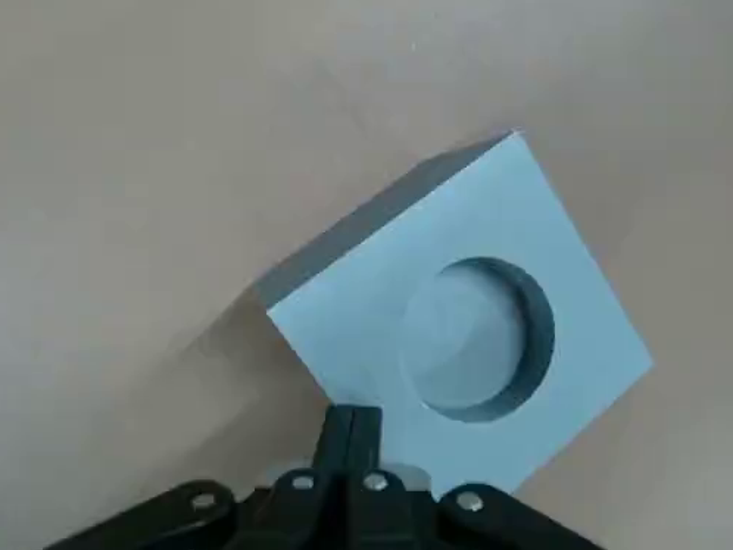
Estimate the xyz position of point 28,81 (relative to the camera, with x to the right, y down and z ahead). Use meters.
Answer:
(-0.123, -0.070, 0.207)

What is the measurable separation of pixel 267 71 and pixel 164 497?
0.555 feet

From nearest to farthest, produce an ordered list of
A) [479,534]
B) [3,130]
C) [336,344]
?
[479,534]
[336,344]
[3,130]

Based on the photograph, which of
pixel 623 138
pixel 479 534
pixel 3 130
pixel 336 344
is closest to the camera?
pixel 479 534

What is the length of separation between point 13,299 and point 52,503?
0.261 ft

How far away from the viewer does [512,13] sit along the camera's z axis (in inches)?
9.57

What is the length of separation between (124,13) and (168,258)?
0.305ft

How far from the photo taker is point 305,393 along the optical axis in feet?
0.79

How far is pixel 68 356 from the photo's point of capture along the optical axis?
220mm

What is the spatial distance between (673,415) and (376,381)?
19.6cm

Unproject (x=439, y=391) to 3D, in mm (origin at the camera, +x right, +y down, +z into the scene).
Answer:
(23, 36, 179)

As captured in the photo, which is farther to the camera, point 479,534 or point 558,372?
point 558,372

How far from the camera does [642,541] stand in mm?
285

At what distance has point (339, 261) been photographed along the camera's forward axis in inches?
6.20

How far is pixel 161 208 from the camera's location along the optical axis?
221 mm

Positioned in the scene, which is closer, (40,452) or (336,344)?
(336,344)

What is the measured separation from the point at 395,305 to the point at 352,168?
0.09m

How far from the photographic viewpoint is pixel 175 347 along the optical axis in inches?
8.97

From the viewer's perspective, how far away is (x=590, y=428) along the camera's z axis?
27.2cm

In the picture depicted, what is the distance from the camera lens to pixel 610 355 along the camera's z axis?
0.18 meters

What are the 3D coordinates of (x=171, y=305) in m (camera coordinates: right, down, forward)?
(-0.076, 0.012, 0.226)

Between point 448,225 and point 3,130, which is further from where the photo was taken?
point 3,130

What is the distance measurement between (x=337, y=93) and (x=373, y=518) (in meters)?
0.18
